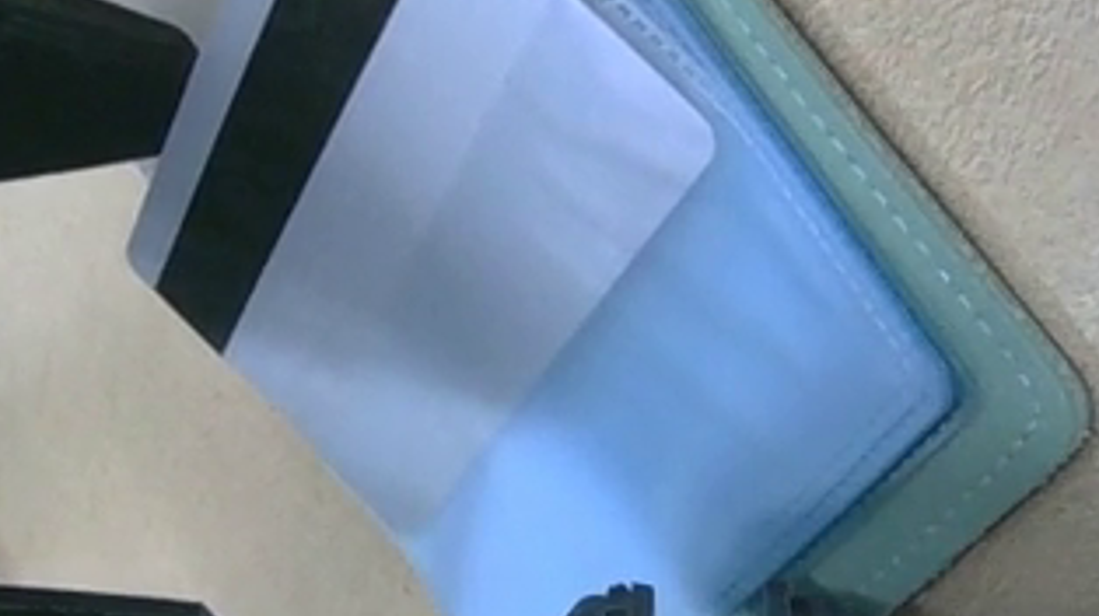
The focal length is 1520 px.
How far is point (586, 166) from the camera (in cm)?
15.4
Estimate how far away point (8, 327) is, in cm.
32.8
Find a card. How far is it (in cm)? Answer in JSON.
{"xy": [432, 155], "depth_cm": 16.6}
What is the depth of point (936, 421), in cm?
13.6
